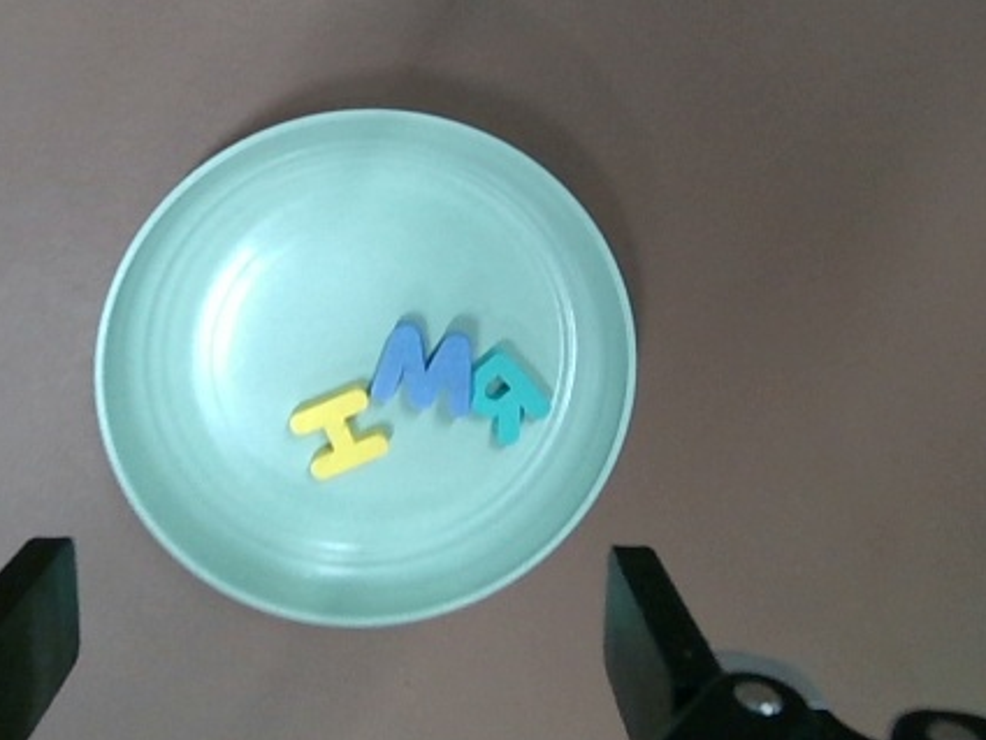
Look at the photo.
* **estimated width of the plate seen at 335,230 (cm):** 19.8
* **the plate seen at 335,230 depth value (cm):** 34.0
